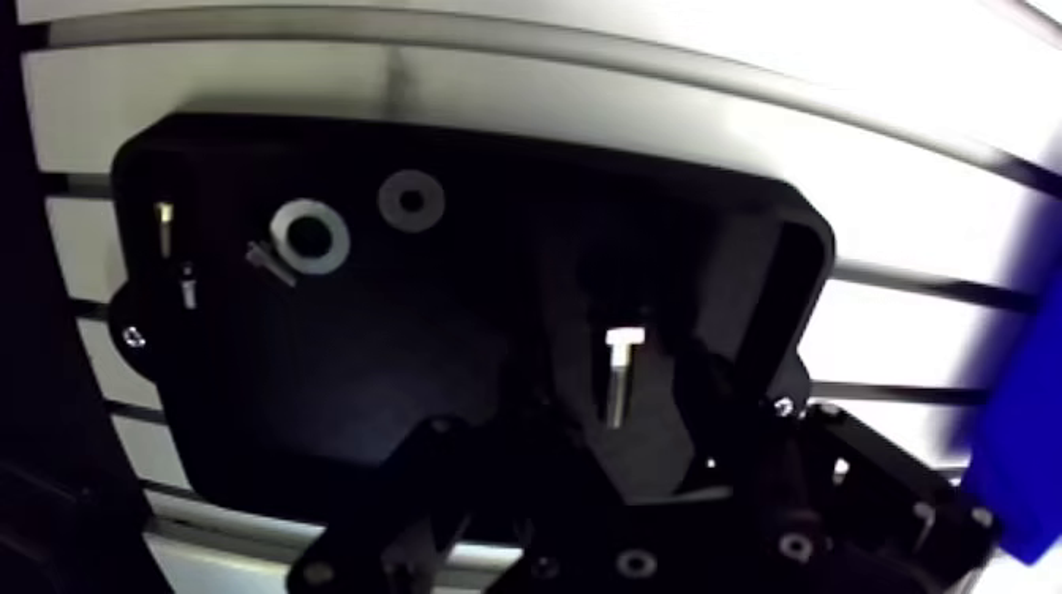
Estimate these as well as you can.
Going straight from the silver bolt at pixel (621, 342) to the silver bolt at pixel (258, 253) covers 104 mm.
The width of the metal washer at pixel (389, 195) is 18 mm.
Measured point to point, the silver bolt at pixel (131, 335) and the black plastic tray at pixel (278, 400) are 57 mm apart.
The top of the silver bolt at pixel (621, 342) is 19 mm above the table.
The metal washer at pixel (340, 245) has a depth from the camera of 161 mm.
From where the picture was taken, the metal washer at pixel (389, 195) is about 155 mm away.
